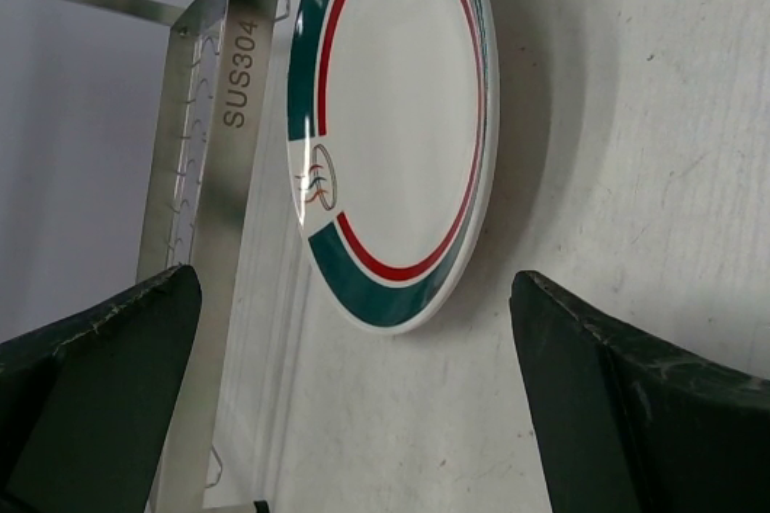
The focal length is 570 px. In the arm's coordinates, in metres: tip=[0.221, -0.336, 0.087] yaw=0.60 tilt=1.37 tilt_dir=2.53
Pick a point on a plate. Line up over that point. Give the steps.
Plate: pixel (391, 87)
Going straight down, the gripper lands at: (564, 301)
Offset right in the image ≈ -0.084 m
Offset up in the image ≈ 0.113 m
Image right, in the arm's axes = (cos(yaw), sin(yaw)) = (cos(0.60), sin(0.60)) = (0.825, 0.565)
Image up, in the arm's axes = (-sin(yaw), cos(yaw)) = (-0.565, 0.825)
Move = offset right · image right + offset up · image up = -0.084 · (0.825, 0.565) + 0.113 · (-0.565, 0.825) = (-0.133, 0.046) m
New position = tip + move = (0.221, -0.336) + (-0.133, 0.046) = (0.088, -0.290) m
Distance to move = √((-0.133)² + 0.046²) = 0.141 m
Lined up before moving (within 0.02 m)? 0.141 ≥ 0.02, so no
